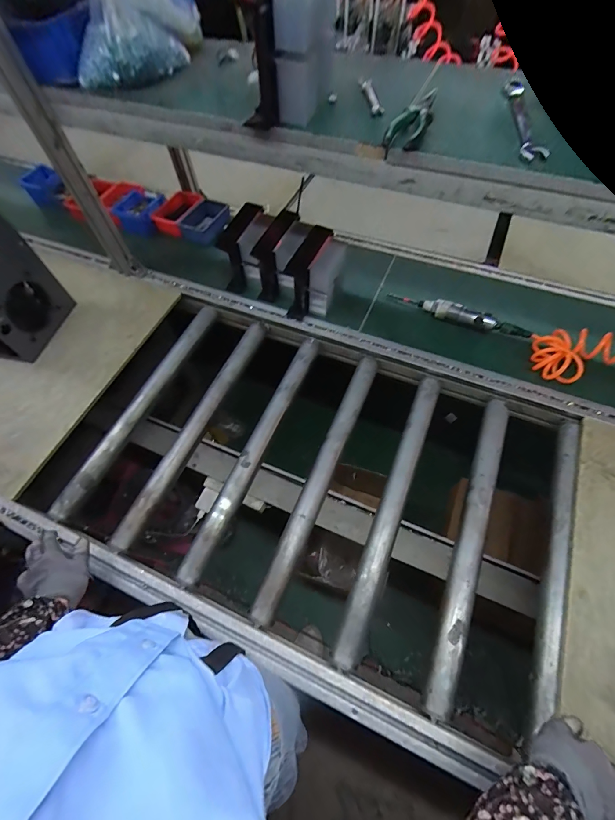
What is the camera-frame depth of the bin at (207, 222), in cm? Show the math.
Edge pixels: (217, 202), (190, 242)
True size parallel to the image plane ≈ 14.0 cm
Apparent size = √((217 - 190)² + (242 - 202)²) = 48 px
Focal length ≈ 350 px
Depth = focal length · true size / apparent size = 350 · 14.0 / 48 = 102.1 cm
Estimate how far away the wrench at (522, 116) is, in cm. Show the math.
Edge pixels: (511, 79), (543, 162)
True size parallel to the image plane ≈ 12.9 cm
Apparent size = √((543 - 511)² + (162 - 79)²) = 89 px
Depth = focal length · true size / apparent size = 350 · 12.9 / 89 = 50.7 cm
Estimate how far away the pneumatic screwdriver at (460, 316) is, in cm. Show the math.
Edge pixels: (388, 295), (531, 337)
True size parallel to the image plane ≈ 35.6 cm
Apparent size = √((531 - 388)² + (337 - 295)²) = 149 px
Depth = focal length · true size / apparent size = 350 · 35.6 / 149 = 83.6 cm
